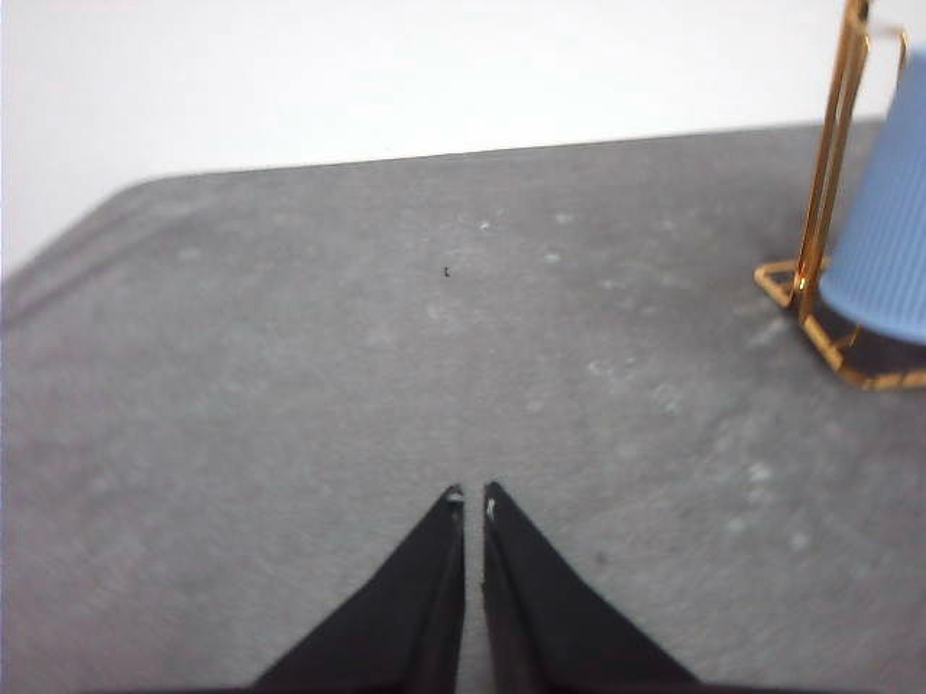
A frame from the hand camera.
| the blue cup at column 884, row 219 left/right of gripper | right |
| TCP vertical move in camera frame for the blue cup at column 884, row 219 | up |
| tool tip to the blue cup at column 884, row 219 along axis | 179 millimeters |
